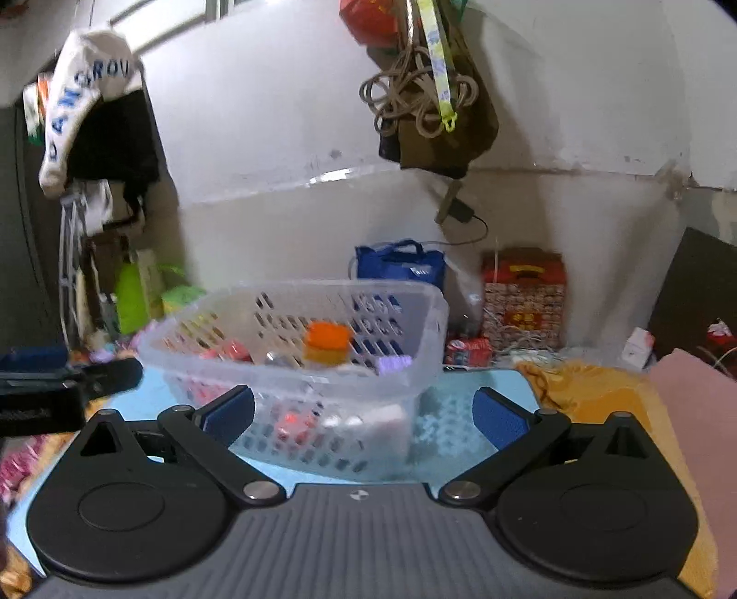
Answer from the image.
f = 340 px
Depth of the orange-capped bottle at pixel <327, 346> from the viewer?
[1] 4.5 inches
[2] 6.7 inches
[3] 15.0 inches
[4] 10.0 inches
[3]
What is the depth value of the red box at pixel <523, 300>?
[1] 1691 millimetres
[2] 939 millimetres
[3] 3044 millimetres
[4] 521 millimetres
[2]
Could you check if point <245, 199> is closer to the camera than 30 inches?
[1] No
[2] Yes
[1]
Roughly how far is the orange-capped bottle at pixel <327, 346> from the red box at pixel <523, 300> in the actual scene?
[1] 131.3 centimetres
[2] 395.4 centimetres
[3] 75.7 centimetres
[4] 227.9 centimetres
[3]
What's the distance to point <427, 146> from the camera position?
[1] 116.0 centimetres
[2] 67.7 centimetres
[2]
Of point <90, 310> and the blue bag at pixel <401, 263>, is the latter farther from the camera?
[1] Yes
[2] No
[2]
